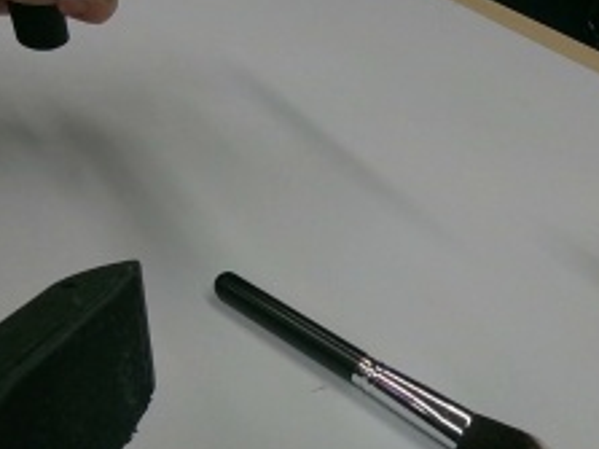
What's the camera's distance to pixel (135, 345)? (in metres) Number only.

0.081

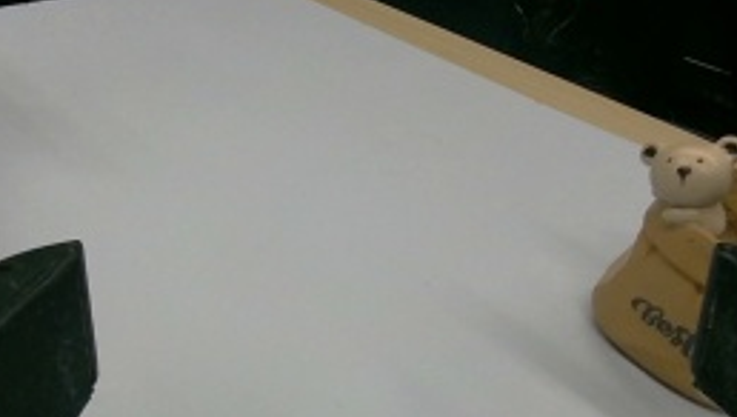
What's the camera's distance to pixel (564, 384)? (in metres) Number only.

0.273

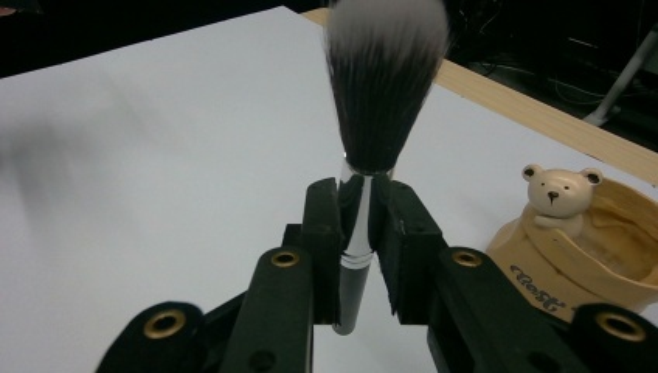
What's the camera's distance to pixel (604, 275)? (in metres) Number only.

0.163

